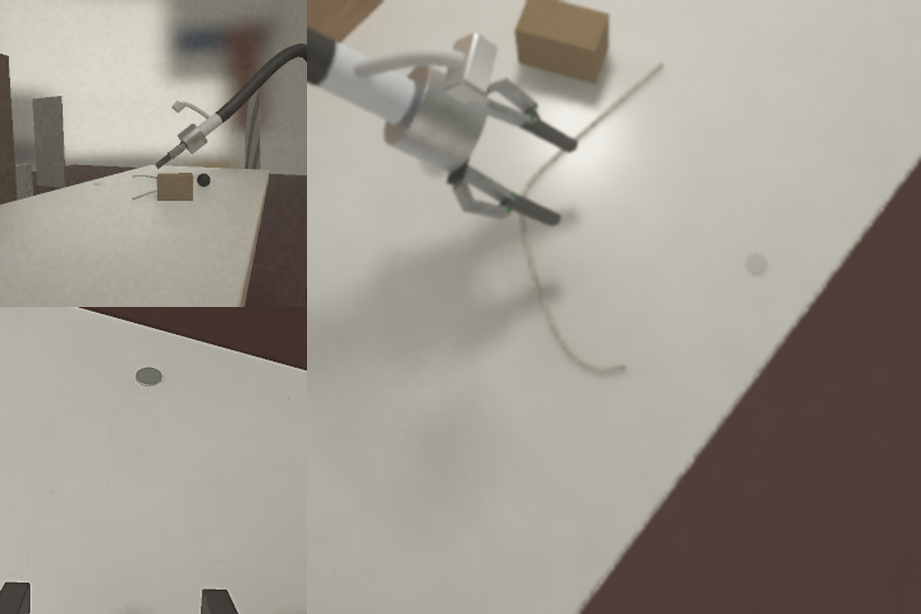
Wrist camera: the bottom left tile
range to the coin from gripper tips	7.9 inches
